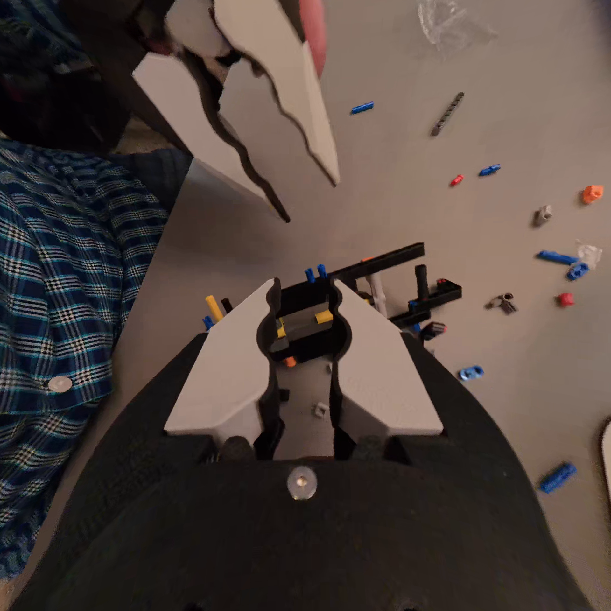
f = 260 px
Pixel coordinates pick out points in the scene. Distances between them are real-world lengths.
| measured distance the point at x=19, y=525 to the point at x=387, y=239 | 370 mm |
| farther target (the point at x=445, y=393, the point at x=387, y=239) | the point at x=387, y=239 |
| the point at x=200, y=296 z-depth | 226 mm |
